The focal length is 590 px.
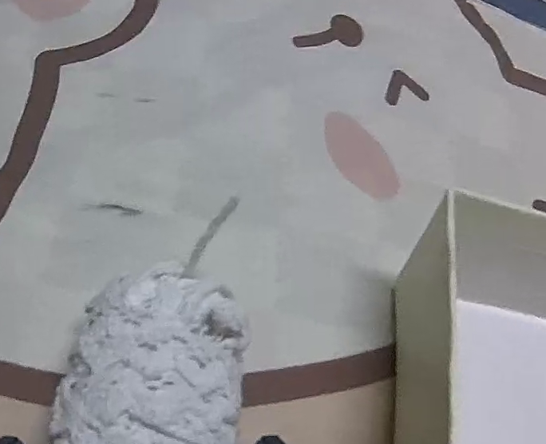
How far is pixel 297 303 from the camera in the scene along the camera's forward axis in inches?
7.97

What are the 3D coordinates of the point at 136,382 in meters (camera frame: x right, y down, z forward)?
(-0.031, 0.037, 0.133)

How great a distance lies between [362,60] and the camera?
286 mm

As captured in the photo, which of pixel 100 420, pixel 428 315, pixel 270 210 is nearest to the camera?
pixel 100 420

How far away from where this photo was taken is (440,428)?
0.453 ft

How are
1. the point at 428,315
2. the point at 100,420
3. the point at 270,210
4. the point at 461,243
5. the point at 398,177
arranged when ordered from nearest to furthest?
the point at 100,420
the point at 428,315
the point at 461,243
the point at 270,210
the point at 398,177

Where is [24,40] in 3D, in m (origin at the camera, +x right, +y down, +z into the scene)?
(-0.111, -0.088, 0.252)

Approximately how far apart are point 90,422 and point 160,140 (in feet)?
0.437

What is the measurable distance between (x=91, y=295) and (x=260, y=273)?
5.9 centimetres

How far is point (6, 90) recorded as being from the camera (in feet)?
0.776

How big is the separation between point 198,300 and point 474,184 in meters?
0.167

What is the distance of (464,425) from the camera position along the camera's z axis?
0.184 m

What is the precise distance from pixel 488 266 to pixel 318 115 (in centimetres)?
10.2

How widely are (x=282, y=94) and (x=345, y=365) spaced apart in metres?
0.126

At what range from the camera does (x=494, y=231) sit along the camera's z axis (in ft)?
0.622

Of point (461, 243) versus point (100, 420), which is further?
point (461, 243)

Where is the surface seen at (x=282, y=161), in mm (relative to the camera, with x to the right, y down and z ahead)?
(4, -24, 241)

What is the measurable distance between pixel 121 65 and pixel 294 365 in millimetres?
152

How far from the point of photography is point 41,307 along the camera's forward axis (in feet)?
0.585

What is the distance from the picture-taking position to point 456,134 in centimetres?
27.9

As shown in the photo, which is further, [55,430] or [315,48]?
[315,48]

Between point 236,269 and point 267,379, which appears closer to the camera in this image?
point 267,379

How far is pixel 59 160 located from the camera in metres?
0.219
